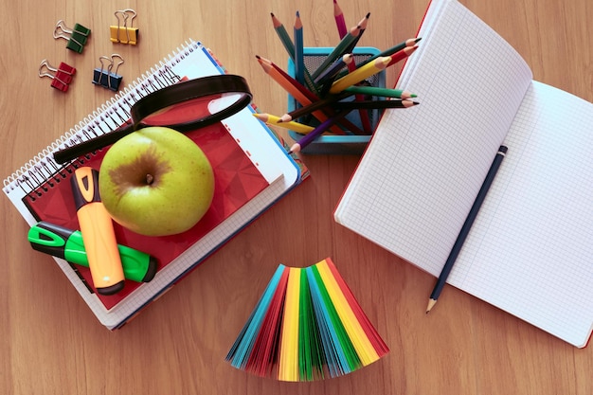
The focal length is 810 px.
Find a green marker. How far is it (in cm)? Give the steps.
Location: (78, 252)
Edge pixels: (28, 233), (155, 271)
Size in the image = sqrt((155 - 28)^2 + (271 - 233)^2) = 133 px
True size: about 11.6 cm
Distance from the camera = focal length * true size / size in the image = 810 * 11.6 / 133 = 70.6 cm
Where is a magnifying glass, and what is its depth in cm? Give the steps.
Location: (174, 110)
Edge pixels: (53, 155), (246, 85)
Size in the image = sqrt((246 - 53)^2 + (155 - 85)^2) = 205 px
True size: about 17.5 cm
Distance from the camera = focal length * true size / size in the image = 810 * 17.5 / 205 = 69.1 cm
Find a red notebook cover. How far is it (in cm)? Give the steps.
Location: (167, 246)
Edge pixels: (36, 218), (261, 176)
Size in the image = sqrt((261 - 36)^2 + (218 - 176)^2) = 229 px
True size: about 20.4 cm
Distance from the camera = focal length * true size / size in the image = 810 * 20.4 / 229 = 72.2 cm
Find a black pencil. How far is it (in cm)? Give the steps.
Location: (466, 226)
Edge pixels: (426, 312), (504, 147)
Size in the image = sqrt((504 - 426)^2 + (312 - 147)^2) = 183 px
True size: about 16.5 cm
Distance from the camera = focal length * true size / size in the image = 810 * 16.5 / 183 = 73.0 cm
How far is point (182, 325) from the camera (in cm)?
76.5
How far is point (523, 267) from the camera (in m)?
0.739
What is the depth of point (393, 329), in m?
0.761
